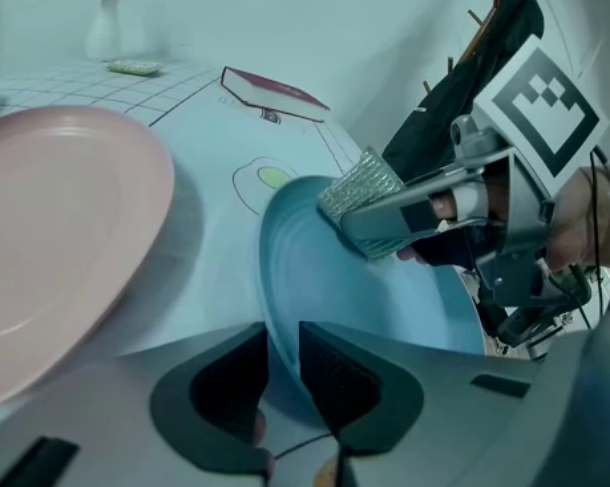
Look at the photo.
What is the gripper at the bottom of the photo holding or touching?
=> Its jaws are gripping the rim of a blue plate.
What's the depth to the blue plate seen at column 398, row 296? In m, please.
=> Measured from the camera, the blue plate seen at column 398, row 296 is 0.188 m away.
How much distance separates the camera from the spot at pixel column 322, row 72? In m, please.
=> From where the picture was taken, the spot at pixel column 322, row 72 is about 0.620 m away.
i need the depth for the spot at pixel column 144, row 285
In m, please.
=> The depth of the spot at pixel column 144, row 285 is 0.093 m.
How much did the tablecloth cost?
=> Can't tell from the photo.
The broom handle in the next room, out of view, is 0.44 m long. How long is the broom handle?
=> 0.44 m
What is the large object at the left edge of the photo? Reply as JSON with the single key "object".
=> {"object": "pink plate"}
